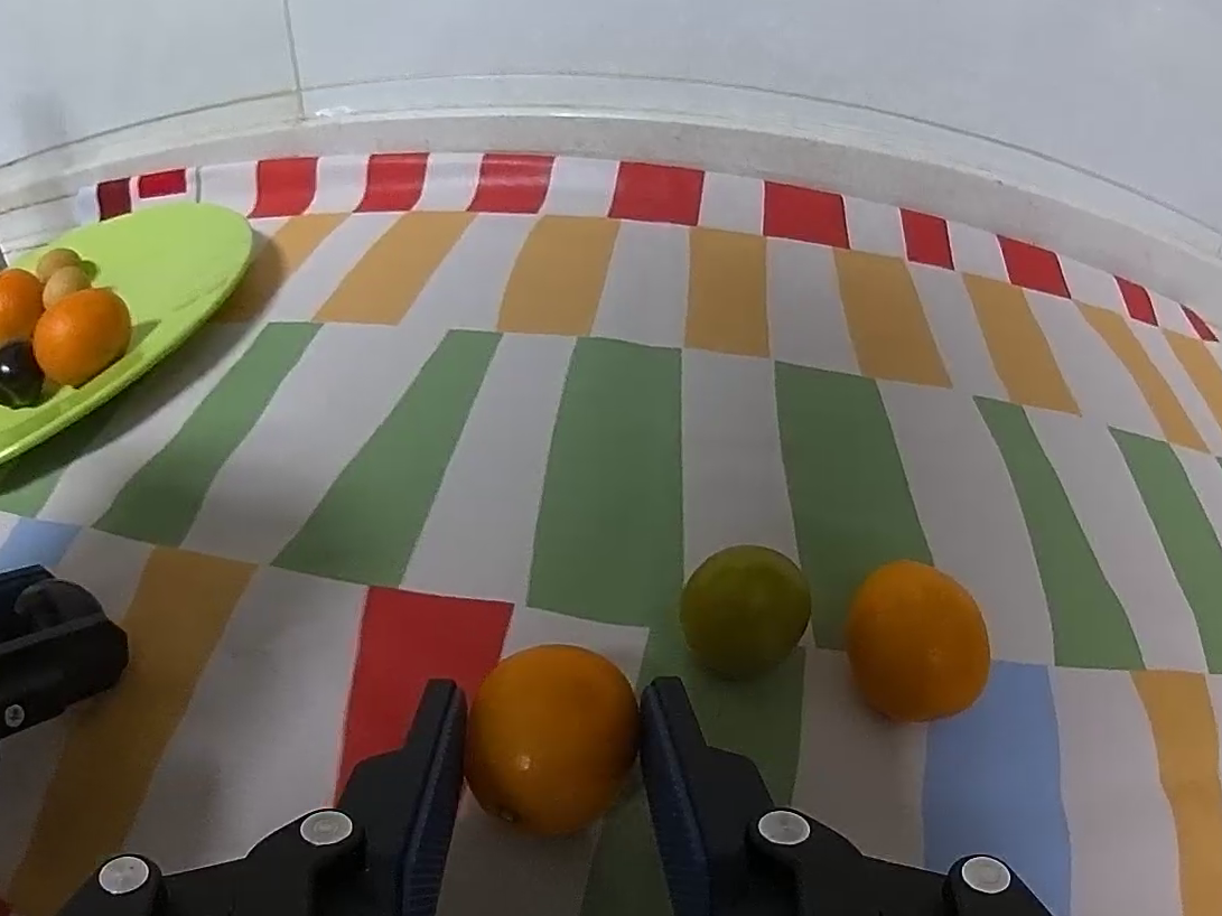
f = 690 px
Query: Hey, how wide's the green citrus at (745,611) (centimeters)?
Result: Width-wise, the green citrus at (745,611) comes in at 2.9 cm.
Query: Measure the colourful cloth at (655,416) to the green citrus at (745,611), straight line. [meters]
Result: The Euclidean distance from the colourful cloth at (655,416) to the green citrus at (745,611) measures 0.088 m.
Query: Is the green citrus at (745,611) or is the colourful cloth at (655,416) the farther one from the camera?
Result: Of the green citrus at (745,611) and the colourful cloth at (655,416), the more remote from the camera is the colourful cloth.
